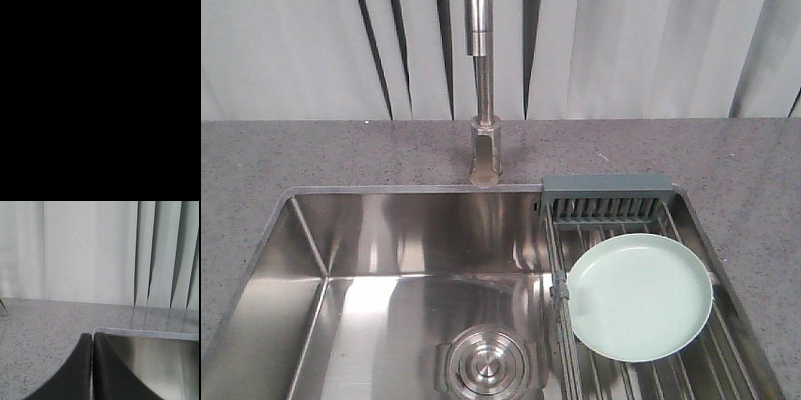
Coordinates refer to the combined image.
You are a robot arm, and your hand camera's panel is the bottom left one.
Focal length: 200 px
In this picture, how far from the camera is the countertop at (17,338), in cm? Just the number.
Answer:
39.5
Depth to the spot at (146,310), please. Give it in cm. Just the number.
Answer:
59.8
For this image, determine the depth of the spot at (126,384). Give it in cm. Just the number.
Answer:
6.6
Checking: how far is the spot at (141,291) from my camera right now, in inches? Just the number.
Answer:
24.6
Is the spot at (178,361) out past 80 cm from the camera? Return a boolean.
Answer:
False
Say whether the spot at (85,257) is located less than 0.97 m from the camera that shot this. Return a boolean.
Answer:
True
